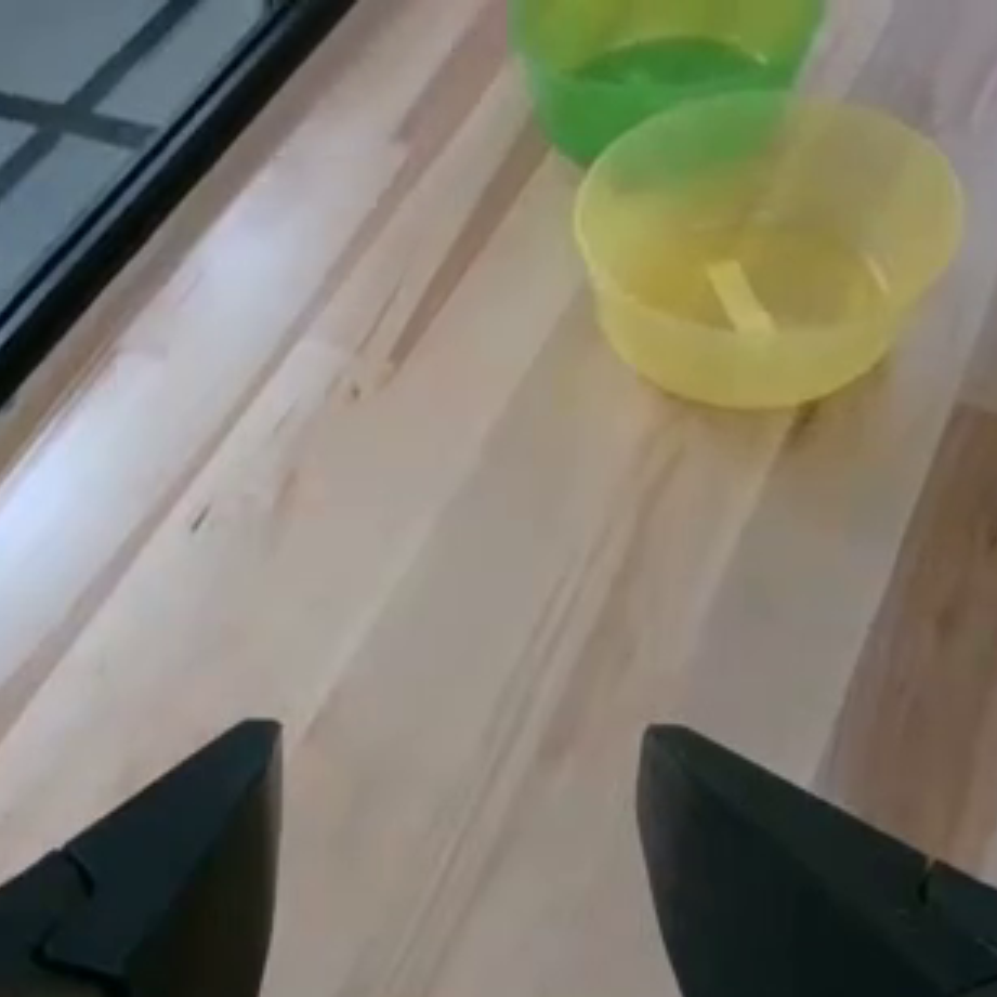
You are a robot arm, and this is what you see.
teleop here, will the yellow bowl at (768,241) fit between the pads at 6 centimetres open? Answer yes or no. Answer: No
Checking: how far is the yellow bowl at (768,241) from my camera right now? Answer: Approximately 0.380 metres
